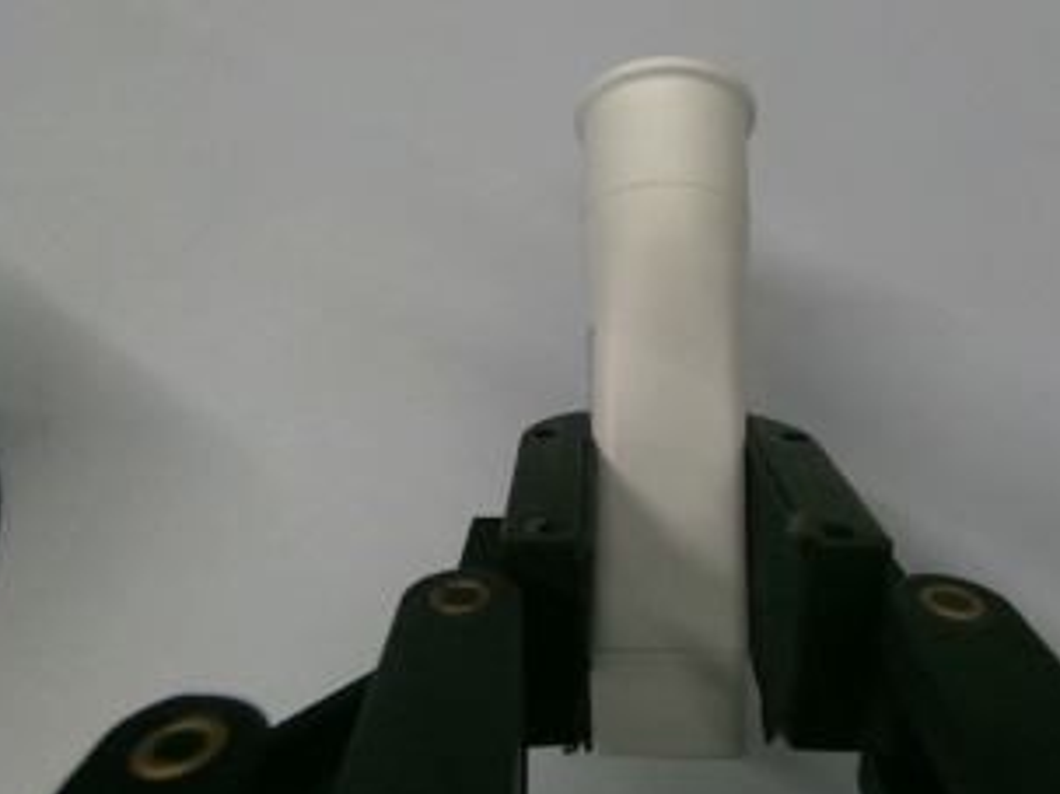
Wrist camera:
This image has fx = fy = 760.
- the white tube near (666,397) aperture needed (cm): 1.8
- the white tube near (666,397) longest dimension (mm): 83
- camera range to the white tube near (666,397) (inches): 3.6
